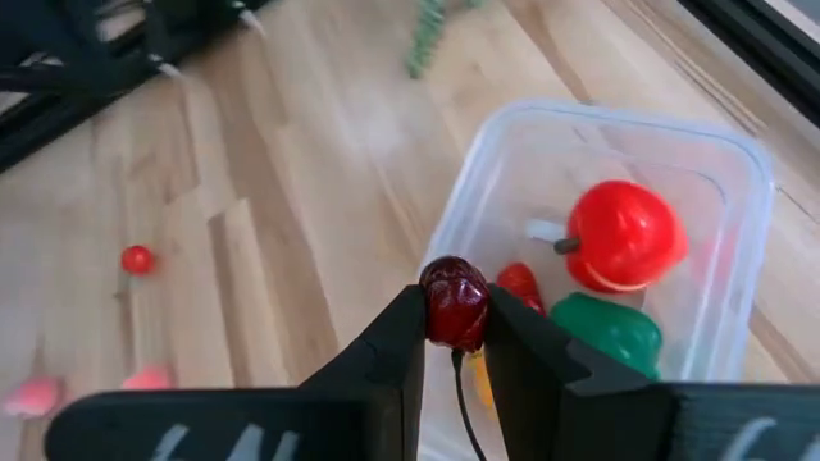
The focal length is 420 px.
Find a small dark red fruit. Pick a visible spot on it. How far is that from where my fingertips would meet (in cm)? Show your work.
Where the fingertips would meet: pixel (459, 302), depth ≈ 10.9 cm
Small dark red fruit: pixel (451, 281), depth ≈ 9.9 cm
Ahead = object depth − fingertip depth = 9.9 − 10.9 = -1.0 cm
Right of the fingertips ≈ -0.3 cm
Down from the fingertips ≈ -0.7 cm
Distance = √(ahead² + right² + down²) = √((-1.0)² + (-0.3)² + (-0.7)²) = 1.3 cm
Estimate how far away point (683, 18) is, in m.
0.294
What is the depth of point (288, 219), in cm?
34.0
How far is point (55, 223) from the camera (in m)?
0.437
